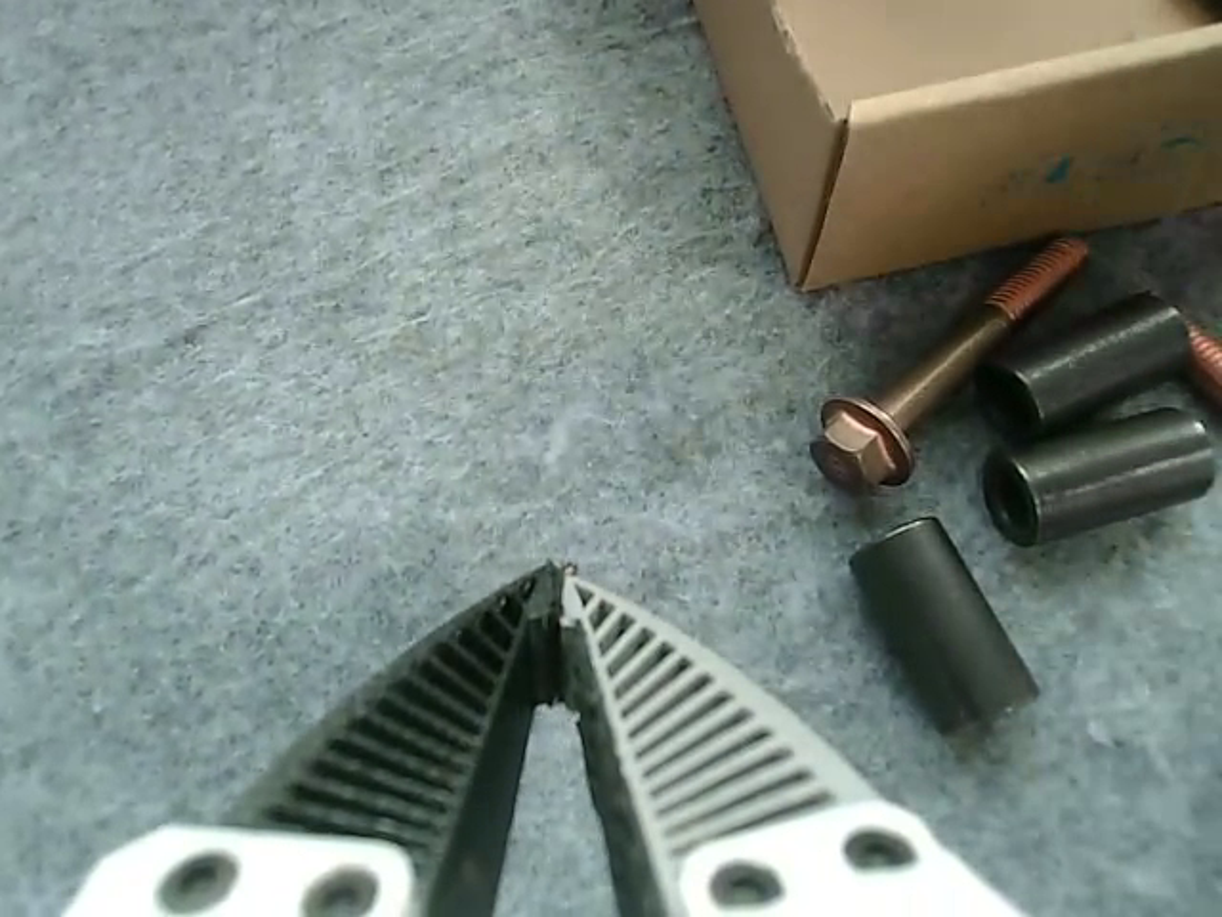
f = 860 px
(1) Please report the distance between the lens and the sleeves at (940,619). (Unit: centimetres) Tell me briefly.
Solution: The sleeves at (940,619) are at a depth of 14.5 cm.
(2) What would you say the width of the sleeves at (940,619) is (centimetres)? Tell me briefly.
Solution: The sleeves at (940,619) are approximately 1.8 cm in width.
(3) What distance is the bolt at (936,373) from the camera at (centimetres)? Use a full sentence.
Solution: Measured from the camera, the bolt at (936,373) is 16.5 cm away.
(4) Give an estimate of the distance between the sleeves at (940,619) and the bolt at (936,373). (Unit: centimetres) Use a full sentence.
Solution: The vector from the sleeves at (940,619) to the bolt at (936,373) has a length of 4.8 cm.
